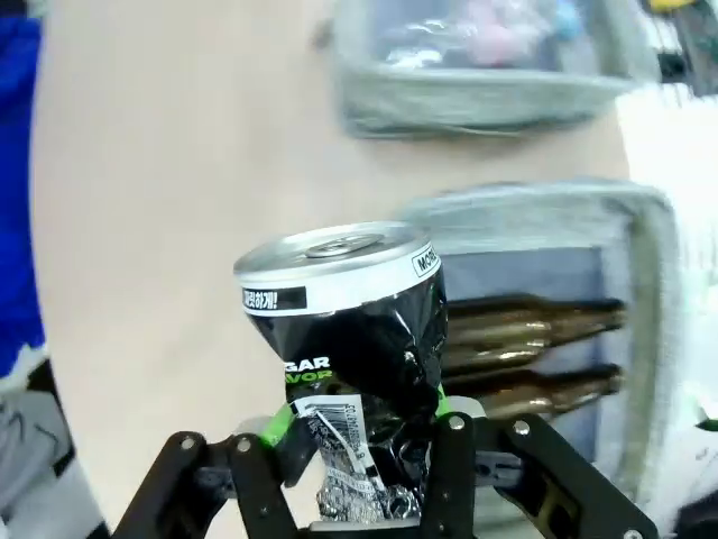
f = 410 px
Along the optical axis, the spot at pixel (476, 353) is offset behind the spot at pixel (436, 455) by 18 cm.
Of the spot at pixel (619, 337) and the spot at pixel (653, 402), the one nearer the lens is the spot at pixel (653, 402).
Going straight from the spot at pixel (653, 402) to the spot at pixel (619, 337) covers 7 cm.
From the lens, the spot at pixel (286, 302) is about 10 cm away.
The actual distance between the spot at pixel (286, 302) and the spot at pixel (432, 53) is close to 28 cm.
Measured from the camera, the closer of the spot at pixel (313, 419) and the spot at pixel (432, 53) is the spot at pixel (313, 419).
